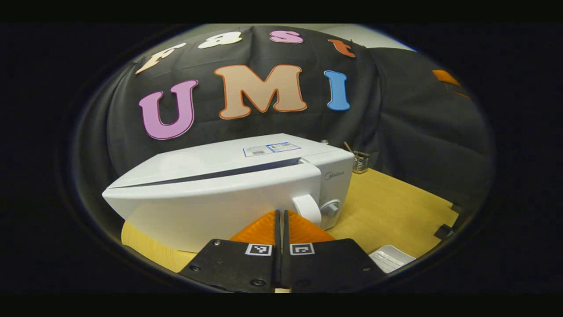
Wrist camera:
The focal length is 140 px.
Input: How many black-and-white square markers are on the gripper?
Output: There are two square markers on the gripper.
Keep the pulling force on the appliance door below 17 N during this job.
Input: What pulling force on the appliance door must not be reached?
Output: The pulling force must stay below 17 N.
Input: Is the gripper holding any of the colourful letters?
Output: No, the letters are on the dark cloth in the background, away from the gripper.
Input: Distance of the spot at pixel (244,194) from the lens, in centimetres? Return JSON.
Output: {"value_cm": 12.3}
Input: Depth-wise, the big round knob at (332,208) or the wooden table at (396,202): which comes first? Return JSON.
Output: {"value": "big round knob"}
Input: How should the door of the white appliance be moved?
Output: Gently, by its handle.
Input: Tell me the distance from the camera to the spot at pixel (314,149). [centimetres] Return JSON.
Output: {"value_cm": 21.1}
